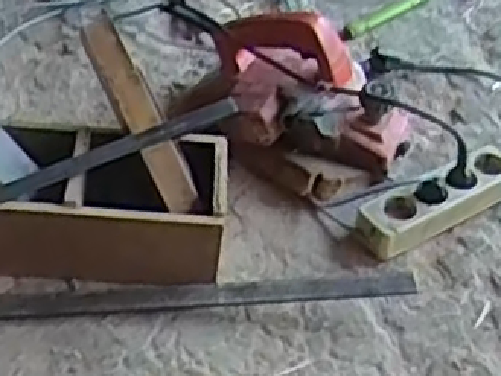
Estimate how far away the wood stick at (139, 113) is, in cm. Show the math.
Edges: (91, 20), (188, 212)
True size across the line of sight: about 21.6 cm
Size in pixels = sqrt((188 - 91)^2 + (212 - 20)^2) = 215 px
Focal length: about 940 px
Distance = focal length * true size / size in pixels = 940 * 21.6 / 215 = 94.4 cm
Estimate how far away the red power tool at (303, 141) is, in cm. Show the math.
Edges: (245, 17), (376, 180)
True size across the line of sight: about 24.1 cm
Size in pixels = sqrt((376 - 245)^2 + (180 - 17)^2) = 209 px
Distance = focal length * true size / size in pixels = 940 * 24.1 / 209 = 108.4 cm
